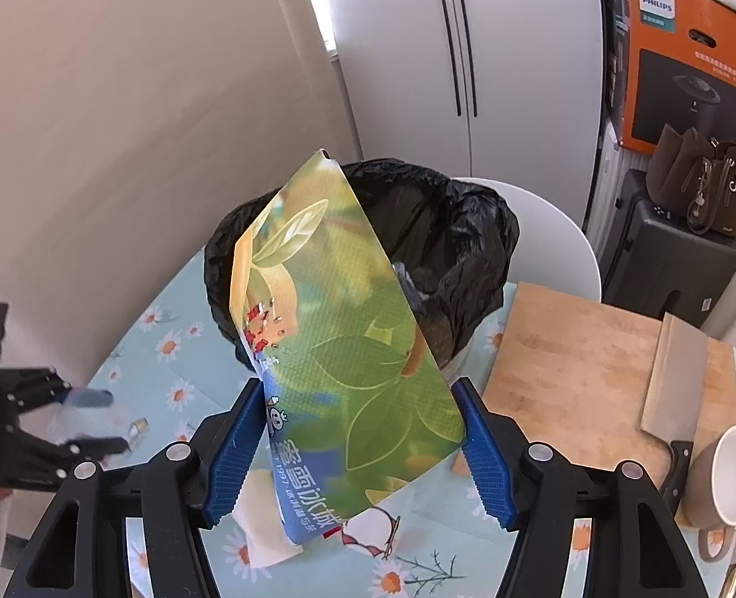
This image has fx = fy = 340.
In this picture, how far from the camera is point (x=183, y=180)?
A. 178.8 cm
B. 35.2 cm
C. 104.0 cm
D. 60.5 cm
D
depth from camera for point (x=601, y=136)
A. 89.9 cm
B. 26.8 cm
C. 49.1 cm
A
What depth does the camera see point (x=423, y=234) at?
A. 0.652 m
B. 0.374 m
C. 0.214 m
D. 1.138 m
B
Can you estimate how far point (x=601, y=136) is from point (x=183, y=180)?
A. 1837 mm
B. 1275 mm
B
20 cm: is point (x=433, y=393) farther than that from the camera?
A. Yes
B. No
B
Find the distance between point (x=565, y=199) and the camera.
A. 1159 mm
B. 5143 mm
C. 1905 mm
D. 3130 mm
A
